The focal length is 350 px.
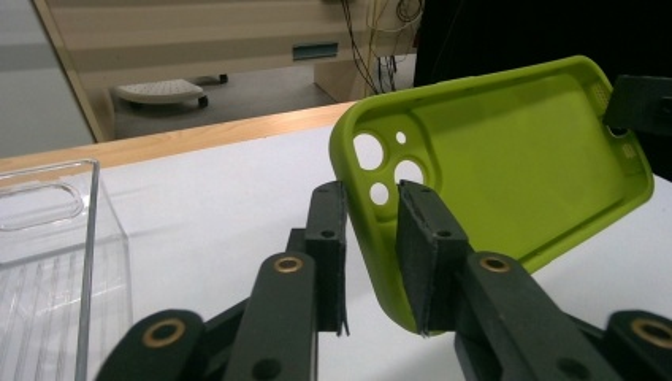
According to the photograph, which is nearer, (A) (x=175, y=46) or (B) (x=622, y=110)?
(B) (x=622, y=110)

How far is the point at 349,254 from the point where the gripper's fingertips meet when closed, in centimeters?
17.7

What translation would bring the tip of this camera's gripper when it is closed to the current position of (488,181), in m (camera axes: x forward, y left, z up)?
(0.024, -0.051, 0.011)

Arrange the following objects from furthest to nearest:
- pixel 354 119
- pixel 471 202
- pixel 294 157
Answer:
pixel 294 157
pixel 471 202
pixel 354 119

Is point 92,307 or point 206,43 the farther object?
point 206,43

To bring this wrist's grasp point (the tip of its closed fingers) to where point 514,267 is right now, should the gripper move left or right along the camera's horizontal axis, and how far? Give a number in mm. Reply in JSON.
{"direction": "right", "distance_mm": 25}

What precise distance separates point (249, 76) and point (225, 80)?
15.4 cm

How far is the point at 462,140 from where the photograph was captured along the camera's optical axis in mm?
138

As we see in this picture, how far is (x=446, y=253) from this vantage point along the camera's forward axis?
7.2cm

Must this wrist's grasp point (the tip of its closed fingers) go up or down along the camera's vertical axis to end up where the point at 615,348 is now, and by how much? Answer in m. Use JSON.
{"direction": "down", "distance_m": 0.018}

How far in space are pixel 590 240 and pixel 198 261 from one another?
34.6 cm

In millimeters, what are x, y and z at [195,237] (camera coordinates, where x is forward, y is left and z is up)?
(289, 119, -40)

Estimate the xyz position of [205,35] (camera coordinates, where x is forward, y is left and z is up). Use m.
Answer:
(1.277, 0.493, 0.575)

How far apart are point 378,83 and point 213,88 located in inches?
37.88

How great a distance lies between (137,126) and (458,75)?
4.931 ft

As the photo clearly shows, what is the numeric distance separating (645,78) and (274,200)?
0.900 feet

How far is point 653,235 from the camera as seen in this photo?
32.4 centimetres

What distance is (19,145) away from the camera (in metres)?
1.176

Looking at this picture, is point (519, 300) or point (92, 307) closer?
point (519, 300)

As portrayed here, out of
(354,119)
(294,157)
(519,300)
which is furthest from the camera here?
(294,157)

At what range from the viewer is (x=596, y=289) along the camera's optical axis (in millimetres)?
271

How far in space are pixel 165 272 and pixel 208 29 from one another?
1.253 metres

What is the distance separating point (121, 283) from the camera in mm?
247

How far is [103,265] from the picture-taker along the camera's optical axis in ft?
0.844

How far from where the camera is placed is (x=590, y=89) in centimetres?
16.9

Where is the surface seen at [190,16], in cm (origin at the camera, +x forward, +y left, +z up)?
(121.5, 52.1, 61.6)

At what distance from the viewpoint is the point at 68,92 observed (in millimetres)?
1155
